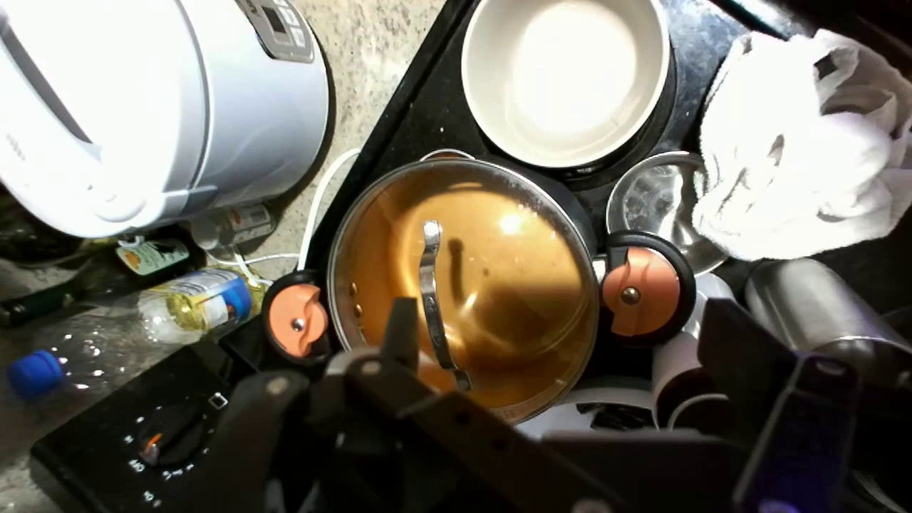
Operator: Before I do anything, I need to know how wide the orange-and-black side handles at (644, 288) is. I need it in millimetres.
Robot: Approx. 63 millimetres.
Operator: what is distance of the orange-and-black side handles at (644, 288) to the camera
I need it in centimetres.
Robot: Approx. 36.5 centimetres.
